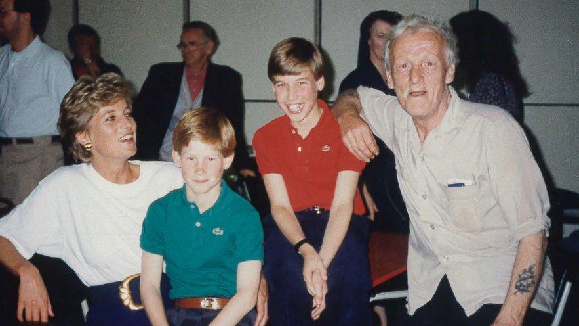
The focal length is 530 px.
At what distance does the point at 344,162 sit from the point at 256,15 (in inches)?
142

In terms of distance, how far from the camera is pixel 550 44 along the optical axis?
14.2ft

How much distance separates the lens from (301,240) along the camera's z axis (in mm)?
1931

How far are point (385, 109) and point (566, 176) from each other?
293cm

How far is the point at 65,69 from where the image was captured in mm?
3639

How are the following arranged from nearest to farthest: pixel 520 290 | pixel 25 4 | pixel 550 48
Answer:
pixel 520 290 → pixel 25 4 → pixel 550 48

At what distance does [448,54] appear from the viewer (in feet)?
5.99

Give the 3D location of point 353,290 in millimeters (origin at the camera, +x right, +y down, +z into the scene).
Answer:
(226, 449, 1878)

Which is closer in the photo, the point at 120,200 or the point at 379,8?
the point at 120,200

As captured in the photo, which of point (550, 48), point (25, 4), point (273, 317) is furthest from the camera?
point (550, 48)

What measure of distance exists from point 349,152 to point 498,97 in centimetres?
87

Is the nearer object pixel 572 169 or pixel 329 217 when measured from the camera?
pixel 329 217

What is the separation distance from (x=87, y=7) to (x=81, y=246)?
4970mm

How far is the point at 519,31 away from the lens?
4.37 metres

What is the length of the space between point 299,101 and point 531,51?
3.10 meters

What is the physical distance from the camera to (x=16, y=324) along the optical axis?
1.64m

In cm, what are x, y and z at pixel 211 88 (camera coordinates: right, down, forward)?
(-62, -59, 421)

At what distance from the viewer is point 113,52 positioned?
6058 millimetres

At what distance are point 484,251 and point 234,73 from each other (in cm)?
293

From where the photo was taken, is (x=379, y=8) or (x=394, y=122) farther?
(x=379, y=8)

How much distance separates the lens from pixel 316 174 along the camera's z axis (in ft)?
6.82

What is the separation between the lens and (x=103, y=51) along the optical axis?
20.0 ft

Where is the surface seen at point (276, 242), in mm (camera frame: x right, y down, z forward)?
(-50, 301, 2033)
